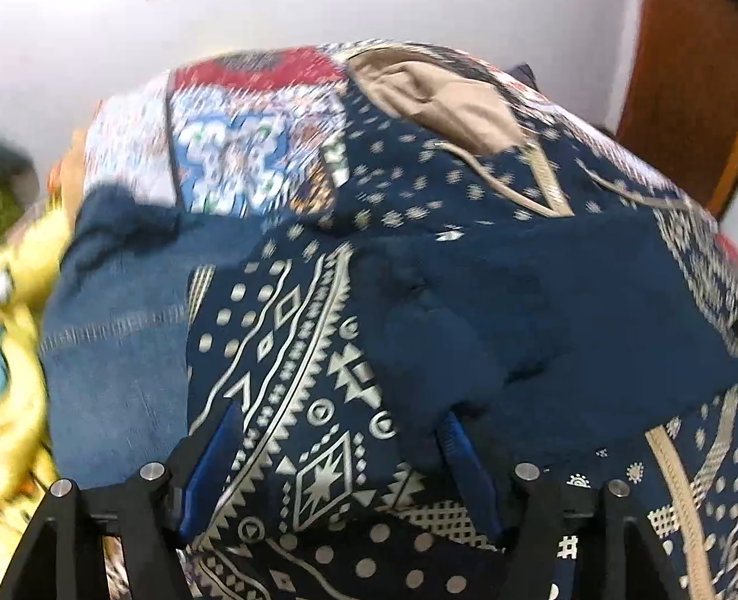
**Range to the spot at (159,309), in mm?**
199

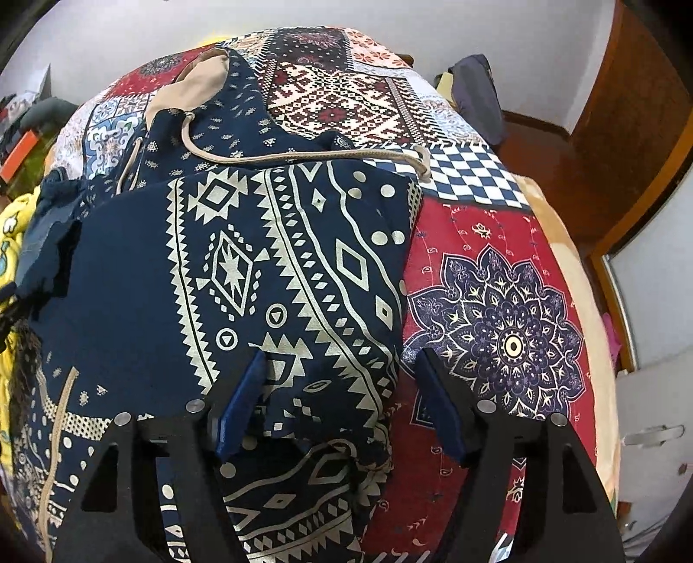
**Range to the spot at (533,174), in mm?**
933

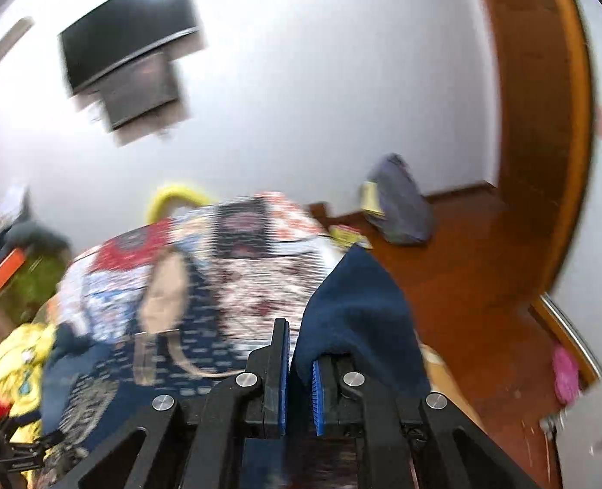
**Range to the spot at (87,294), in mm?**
508

